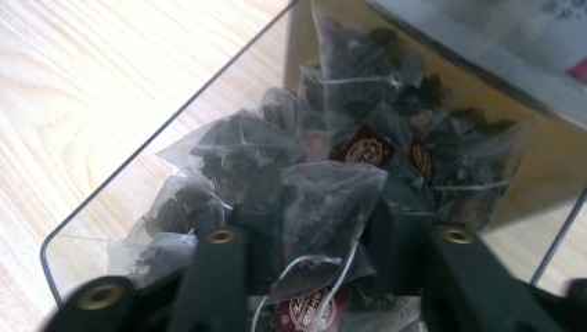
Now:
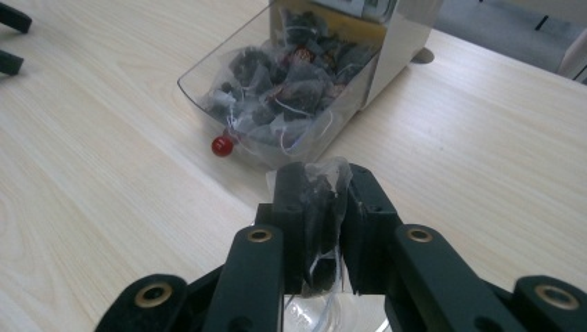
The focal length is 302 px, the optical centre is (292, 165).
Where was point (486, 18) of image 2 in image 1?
out of view
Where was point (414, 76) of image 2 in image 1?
hidden
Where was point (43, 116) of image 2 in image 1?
out of view
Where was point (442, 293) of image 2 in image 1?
on the gripper
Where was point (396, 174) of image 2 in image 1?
out of view
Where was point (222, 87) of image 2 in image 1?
[175, 203]
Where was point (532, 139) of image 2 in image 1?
out of view
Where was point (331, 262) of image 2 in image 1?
moved
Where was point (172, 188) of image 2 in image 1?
out of view
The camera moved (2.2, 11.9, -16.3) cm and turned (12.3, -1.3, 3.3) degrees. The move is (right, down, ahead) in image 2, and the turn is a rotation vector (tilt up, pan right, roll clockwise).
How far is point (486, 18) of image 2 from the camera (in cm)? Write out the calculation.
Match in image 1: out of view, so can't triangulate
Depth by eye: about 187.3 cm
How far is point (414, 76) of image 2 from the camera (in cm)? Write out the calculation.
Match in image 1: hidden, so can't triangulate
Depth by eye: about 36.8 cm
